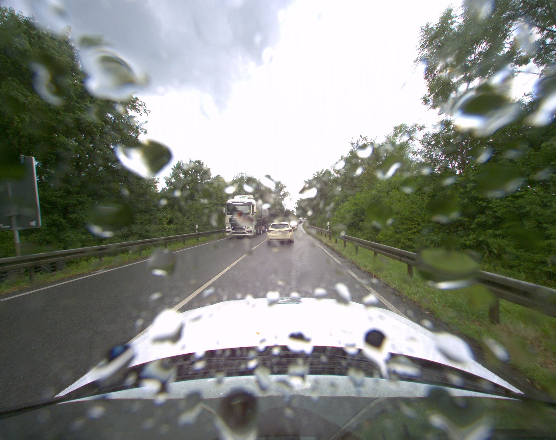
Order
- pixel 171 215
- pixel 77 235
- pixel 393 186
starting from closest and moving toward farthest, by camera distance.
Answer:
pixel 77 235 < pixel 393 186 < pixel 171 215

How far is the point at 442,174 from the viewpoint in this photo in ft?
28.9

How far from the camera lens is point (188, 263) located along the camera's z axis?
760cm

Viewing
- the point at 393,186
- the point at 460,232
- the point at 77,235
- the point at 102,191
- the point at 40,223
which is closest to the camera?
the point at 40,223

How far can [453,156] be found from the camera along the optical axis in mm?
9178

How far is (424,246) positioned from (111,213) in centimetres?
1585

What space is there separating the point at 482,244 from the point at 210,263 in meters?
9.02

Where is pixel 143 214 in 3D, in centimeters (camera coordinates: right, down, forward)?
(-1003, -28, 1503)

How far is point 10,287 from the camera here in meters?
5.16

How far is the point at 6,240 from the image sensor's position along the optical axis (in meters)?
6.37

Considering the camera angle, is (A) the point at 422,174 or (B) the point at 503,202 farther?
(A) the point at 422,174

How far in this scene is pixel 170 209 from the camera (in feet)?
60.9

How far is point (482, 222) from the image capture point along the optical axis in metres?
6.46

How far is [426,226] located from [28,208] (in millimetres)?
14079

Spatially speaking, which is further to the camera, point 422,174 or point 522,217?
point 422,174

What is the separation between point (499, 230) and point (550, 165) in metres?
1.89

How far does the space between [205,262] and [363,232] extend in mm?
10400

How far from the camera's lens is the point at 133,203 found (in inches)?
576

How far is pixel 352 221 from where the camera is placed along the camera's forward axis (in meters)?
17.3

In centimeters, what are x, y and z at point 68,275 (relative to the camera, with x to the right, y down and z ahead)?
(-630, 165, 613)

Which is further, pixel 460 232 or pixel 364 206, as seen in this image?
pixel 364 206

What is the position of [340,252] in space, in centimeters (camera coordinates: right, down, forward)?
(265, 150, 936)

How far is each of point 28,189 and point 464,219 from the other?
1324 centimetres
